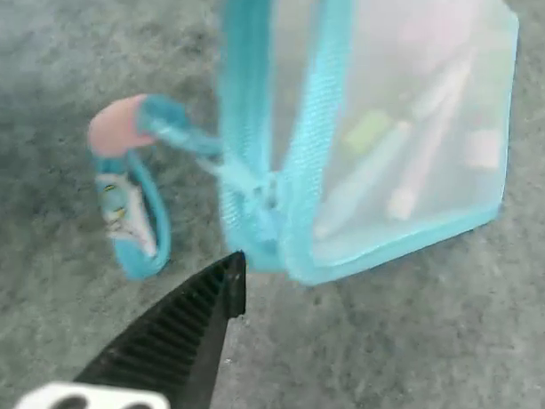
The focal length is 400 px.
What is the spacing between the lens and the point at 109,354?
8.1 centimetres

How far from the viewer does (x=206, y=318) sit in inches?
3.93

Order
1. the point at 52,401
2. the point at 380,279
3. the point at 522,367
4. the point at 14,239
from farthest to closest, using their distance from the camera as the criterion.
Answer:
the point at 522,367 → the point at 380,279 → the point at 14,239 → the point at 52,401

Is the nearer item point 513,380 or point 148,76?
point 148,76

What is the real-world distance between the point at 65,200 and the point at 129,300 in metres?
0.06

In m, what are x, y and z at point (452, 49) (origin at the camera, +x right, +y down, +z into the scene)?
(0.113, -0.097, 0.249)

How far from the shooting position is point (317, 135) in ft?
0.36

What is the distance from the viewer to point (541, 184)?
0.885ft

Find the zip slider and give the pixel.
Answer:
[252,193]

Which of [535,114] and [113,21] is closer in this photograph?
[113,21]

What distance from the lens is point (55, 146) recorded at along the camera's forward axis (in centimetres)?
19.5

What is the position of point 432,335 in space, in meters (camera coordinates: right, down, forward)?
(0.097, 0.079, 0.242)

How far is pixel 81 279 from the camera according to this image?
195mm

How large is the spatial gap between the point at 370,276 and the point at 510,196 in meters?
0.11

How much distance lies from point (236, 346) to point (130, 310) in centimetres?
5.7

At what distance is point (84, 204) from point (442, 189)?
7.88 inches

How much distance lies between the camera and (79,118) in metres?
0.20

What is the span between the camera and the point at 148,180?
8.01 inches
